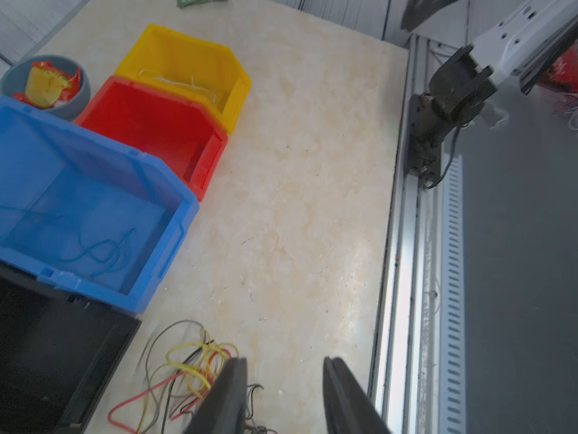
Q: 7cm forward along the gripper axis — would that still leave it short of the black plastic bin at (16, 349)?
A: Yes.
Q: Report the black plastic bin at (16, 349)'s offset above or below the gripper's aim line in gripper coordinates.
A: 17.3cm down.
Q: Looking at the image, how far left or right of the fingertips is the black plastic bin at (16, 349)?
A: 30.9cm left.
